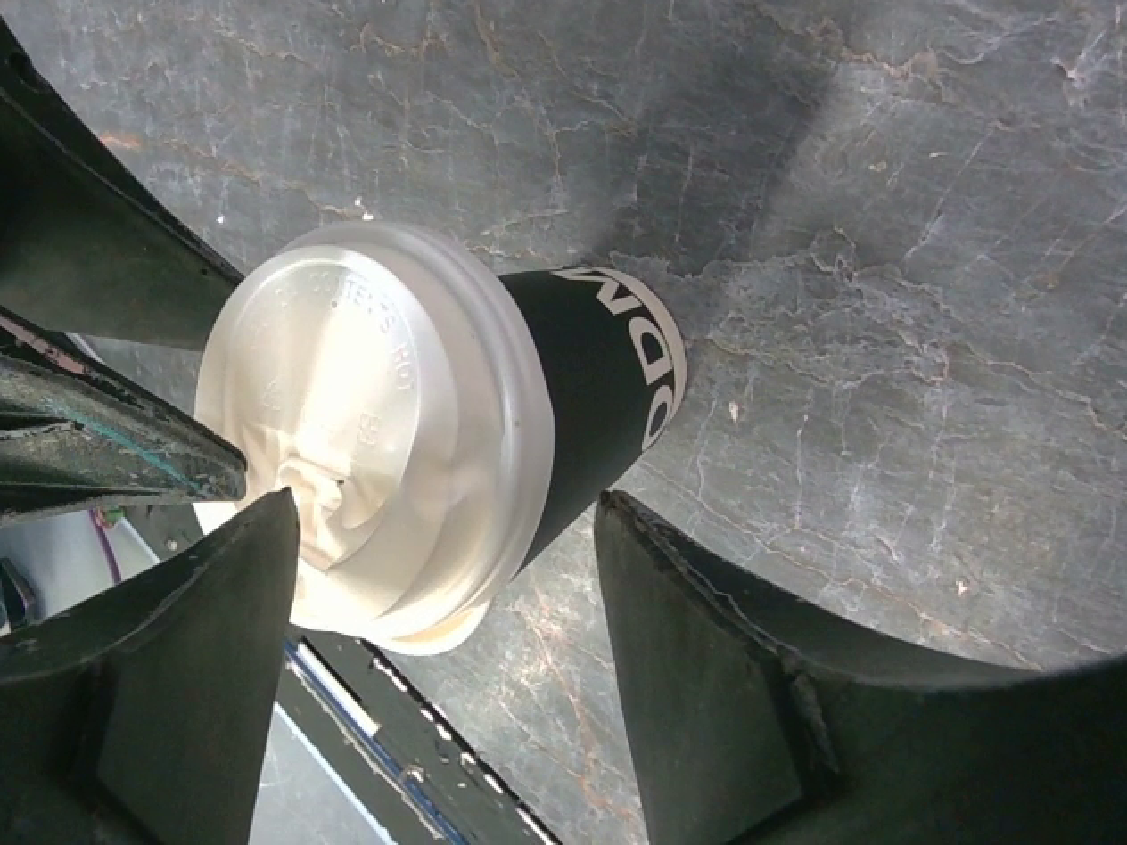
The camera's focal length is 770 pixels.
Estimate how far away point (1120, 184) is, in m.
0.155
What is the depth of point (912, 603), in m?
0.207
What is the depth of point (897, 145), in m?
0.178
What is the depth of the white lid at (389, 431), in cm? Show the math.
Real size ~ 8.5 cm
Endpoints: (299, 240), (478, 619)
Size in the image = sqrt((478 - 299)**2 + (619 - 240)**2) = 419 px
Depth = focal length * real size / size in the image = 770 * 8.5 / 419 = 15.6 cm
